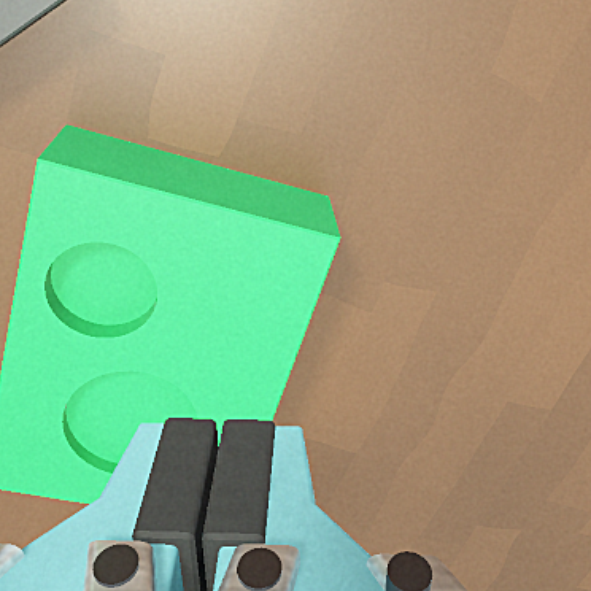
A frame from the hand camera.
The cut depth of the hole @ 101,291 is 0.005 metres.
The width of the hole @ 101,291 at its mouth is 0.023 metres.
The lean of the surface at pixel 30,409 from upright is 90 degrees.
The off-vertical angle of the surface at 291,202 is 0 degrees.
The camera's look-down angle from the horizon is 60 degrees.
